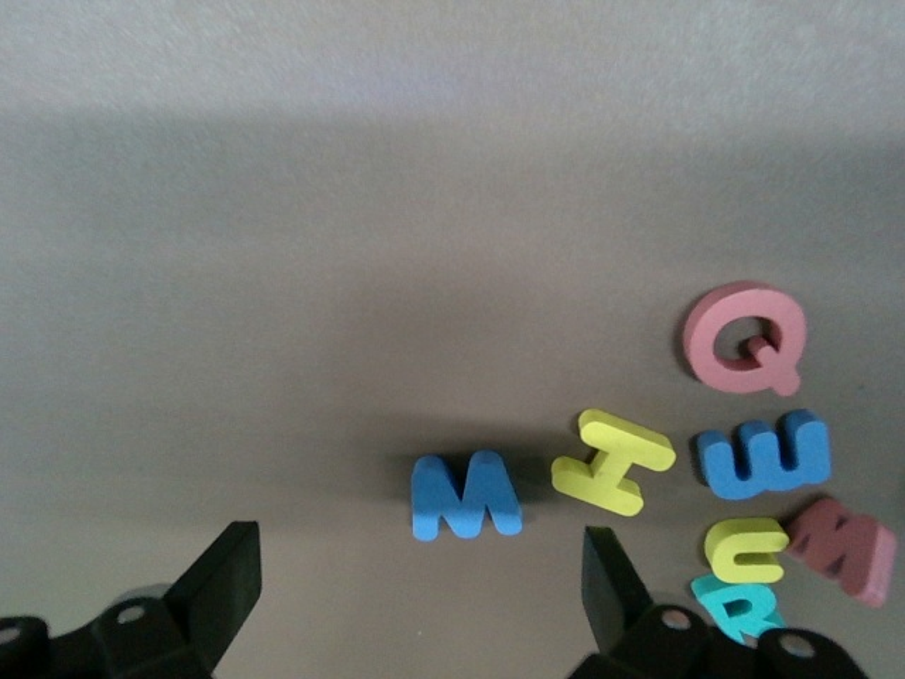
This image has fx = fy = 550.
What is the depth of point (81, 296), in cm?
17.4
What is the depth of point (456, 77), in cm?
14.1
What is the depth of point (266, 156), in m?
0.152
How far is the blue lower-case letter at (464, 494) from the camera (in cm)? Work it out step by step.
True size ~ 3.5 cm
Edges: (411, 500), (514, 490)
Size in the image = sqrt((514 - 411)**2 + (500 - 490)**2) = 103 px
Depth = focal length * true size / size in the image = 550 * 3.5 / 103 = 18.7 cm
